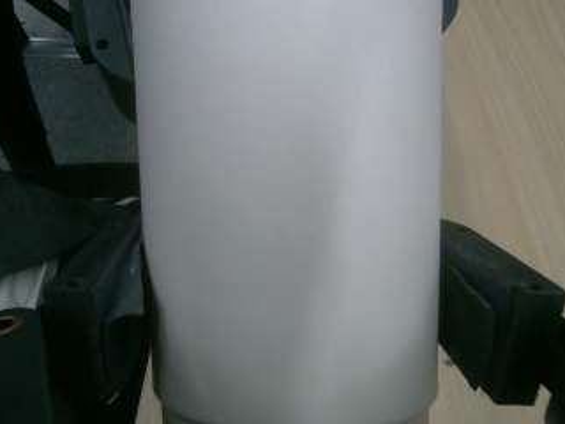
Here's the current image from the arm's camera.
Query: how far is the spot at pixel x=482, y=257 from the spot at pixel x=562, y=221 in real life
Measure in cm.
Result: 18 cm.
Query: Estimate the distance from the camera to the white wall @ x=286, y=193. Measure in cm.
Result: 6 cm.
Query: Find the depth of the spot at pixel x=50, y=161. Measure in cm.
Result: 46 cm.
